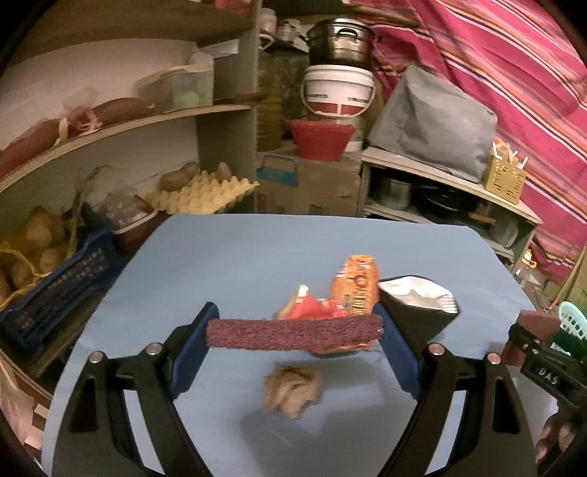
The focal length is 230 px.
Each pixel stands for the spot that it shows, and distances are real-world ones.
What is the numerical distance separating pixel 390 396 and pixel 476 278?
27.6 centimetres

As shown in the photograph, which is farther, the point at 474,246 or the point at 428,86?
the point at 428,86

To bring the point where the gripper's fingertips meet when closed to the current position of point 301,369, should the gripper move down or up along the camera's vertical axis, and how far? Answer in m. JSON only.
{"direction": "down", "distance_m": 0.071}

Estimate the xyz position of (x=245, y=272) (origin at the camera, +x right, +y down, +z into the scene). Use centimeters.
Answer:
(-6.7, 4.3, 31.0)

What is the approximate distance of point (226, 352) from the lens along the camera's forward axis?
0.679 ft

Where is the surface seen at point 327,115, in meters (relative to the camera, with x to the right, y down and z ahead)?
(0.135, -0.500, 0.791)

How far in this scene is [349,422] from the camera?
0.148 meters

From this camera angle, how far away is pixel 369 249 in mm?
359

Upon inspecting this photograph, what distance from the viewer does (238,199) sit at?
67.6 centimetres

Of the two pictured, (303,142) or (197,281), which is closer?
(197,281)

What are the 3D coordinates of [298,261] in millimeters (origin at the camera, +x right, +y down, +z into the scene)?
(7, 30, 330)

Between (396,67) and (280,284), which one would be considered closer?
(280,284)

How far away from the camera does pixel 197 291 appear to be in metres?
0.275

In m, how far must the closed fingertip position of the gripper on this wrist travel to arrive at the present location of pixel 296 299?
0.072

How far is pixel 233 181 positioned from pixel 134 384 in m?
0.748

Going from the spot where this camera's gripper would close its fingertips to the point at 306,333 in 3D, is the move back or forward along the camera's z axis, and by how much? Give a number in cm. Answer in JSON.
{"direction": "back", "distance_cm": 3.8}

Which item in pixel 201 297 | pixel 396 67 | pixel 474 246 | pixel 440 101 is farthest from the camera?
pixel 396 67

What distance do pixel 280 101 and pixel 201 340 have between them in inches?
36.77

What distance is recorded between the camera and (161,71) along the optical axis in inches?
13.99

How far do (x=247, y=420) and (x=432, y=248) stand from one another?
39.8 cm

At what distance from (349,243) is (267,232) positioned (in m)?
0.141

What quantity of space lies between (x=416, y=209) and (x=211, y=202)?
29.64 inches

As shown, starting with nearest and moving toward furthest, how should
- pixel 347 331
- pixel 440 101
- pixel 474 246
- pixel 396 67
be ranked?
pixel 347 331
pixel 474 246
pixel 440 101
pixel 396 67

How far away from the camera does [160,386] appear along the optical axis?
5.0 centimetres

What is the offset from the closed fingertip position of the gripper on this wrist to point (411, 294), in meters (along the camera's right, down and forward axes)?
(0.112, 0.016, 0.059)

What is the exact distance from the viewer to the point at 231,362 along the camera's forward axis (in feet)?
0.650

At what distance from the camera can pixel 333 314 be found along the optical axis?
0.228 meters
